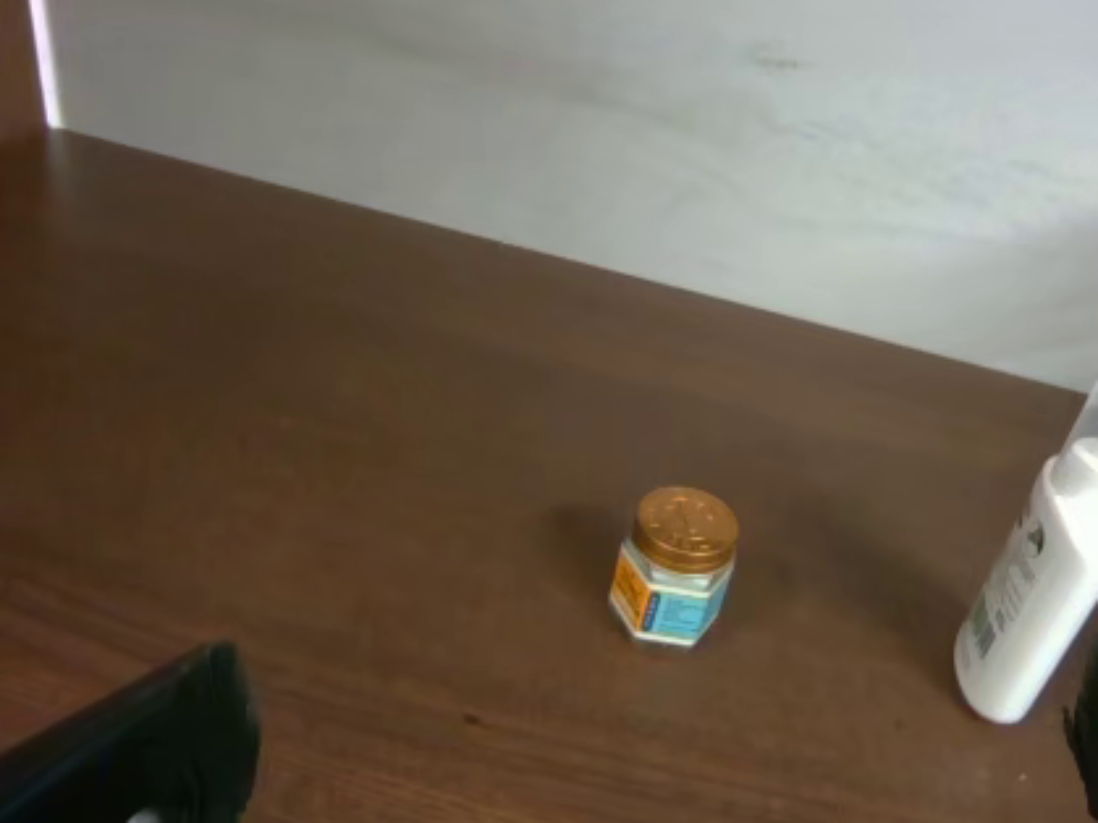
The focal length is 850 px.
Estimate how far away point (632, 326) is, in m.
0.561
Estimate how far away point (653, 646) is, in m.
0.325
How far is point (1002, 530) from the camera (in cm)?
44.2
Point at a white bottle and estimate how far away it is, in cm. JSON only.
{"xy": [1070, 541], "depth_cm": 28.1}
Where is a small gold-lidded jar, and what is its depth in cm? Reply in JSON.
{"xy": [674, 572], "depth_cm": 30.3}
